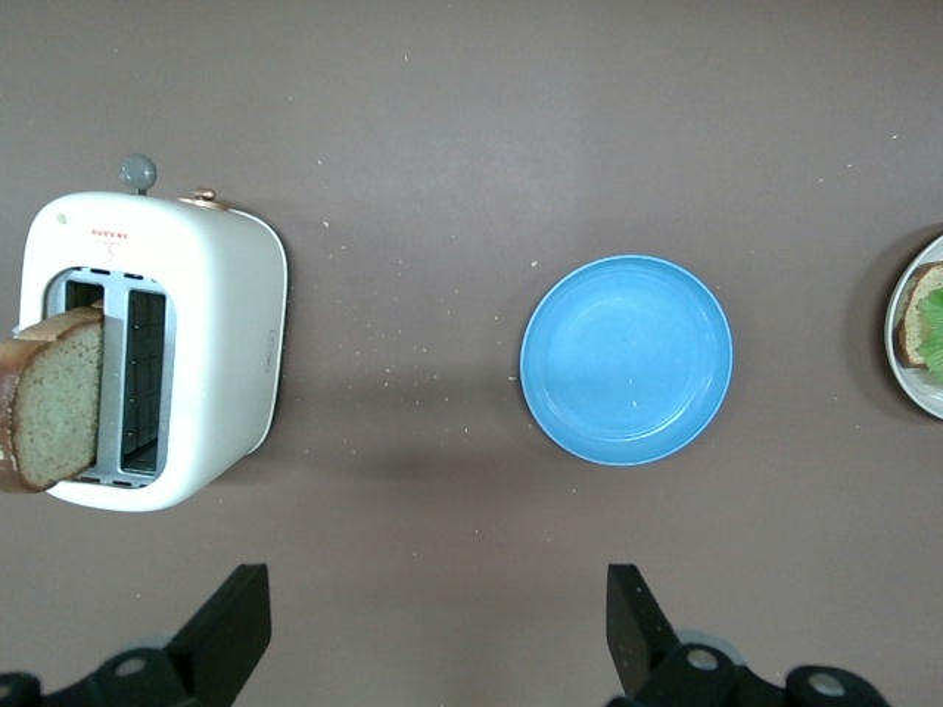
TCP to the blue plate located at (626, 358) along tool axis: 38.6 cm
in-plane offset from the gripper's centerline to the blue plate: 15.3 cm to the right / 3.0 cm up
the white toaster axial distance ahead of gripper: 23.0 cm
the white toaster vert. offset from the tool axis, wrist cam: 5.6 cm up
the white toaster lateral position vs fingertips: 17.4 cm to the left
